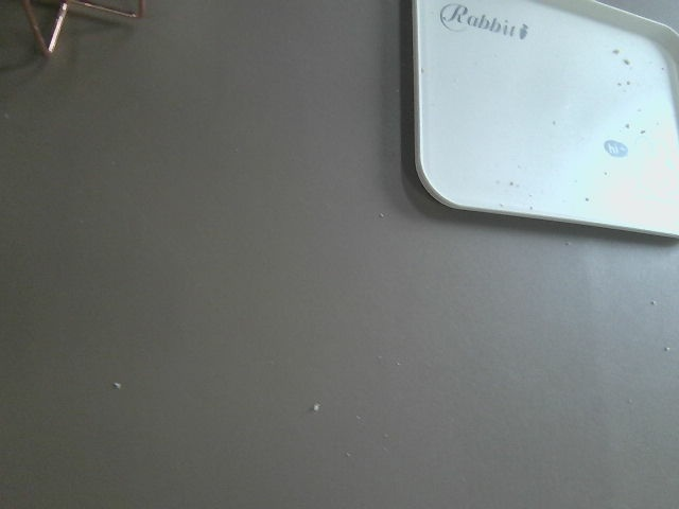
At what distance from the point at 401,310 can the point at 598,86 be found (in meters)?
0.293

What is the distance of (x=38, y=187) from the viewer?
27.3 cm

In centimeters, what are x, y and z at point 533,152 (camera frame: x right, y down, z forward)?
(15.6, -8.5, 39.8)

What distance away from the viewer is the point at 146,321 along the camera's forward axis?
27.6 centimetres

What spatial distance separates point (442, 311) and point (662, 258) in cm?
22.6

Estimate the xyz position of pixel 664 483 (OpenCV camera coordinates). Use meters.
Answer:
(0.247, 0.172, 0.372)

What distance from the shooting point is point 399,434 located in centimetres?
31.1

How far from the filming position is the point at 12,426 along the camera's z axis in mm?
244

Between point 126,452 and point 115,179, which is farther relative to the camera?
point 115,179

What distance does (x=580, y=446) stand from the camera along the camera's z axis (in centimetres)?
35.4

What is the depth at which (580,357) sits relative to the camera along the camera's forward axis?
0.371 m

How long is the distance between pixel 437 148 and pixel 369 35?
101 mm

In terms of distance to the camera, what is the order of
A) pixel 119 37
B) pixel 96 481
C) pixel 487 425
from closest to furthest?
pixel 96 481 < pixel 119 37 < pixel 487 425

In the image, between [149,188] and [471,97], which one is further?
[471,97]

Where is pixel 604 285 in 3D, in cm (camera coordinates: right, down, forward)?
(21.2, 2.3, 39.5)

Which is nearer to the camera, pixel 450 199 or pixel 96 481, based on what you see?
pixel 96 481

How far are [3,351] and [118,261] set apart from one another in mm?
71

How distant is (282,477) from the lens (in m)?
0.282

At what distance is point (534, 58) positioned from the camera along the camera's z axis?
16.67 inches

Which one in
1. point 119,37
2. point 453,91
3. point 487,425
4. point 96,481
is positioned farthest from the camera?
point 453,91

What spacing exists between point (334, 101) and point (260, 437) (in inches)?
8.96

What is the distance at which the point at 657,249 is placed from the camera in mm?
425

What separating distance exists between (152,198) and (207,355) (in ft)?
0.322
